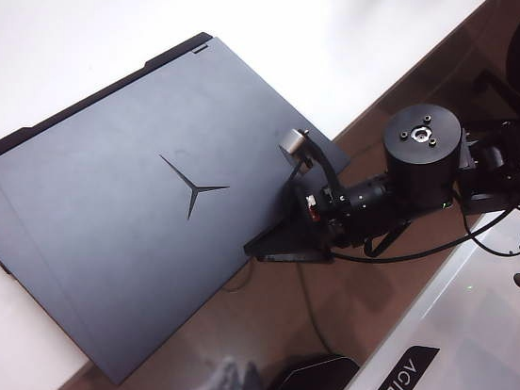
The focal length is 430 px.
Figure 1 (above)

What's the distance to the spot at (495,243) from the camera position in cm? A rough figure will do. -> about 55 centimetres
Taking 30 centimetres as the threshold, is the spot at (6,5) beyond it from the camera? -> yes
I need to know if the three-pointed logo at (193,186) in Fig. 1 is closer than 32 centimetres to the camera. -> no
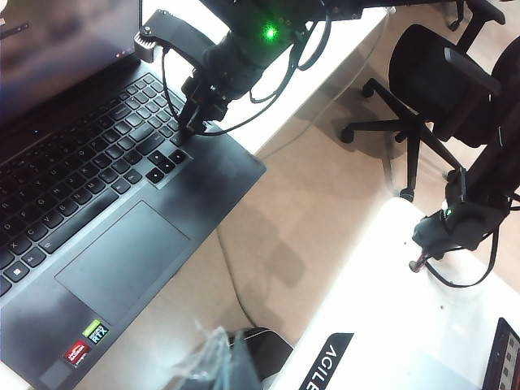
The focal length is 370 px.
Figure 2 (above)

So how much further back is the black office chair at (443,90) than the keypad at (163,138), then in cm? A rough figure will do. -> about 97 centimetres
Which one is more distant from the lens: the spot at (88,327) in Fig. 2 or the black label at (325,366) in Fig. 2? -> the black label at (325,366) in Fig. 2
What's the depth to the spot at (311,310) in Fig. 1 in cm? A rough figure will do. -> about 123 centimetres
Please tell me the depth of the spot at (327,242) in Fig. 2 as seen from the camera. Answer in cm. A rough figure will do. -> about 145 centimetres
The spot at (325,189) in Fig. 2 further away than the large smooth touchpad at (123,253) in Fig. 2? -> yes
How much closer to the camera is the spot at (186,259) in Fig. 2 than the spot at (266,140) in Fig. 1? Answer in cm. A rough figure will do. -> 11 centimetres
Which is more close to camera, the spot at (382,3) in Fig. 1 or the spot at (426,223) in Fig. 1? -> the spot at (382,3) in Fig. 1
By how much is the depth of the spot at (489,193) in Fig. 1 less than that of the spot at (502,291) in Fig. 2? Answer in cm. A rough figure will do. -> 23 centimetres
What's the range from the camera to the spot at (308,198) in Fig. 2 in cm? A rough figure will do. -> about 151 centimetres
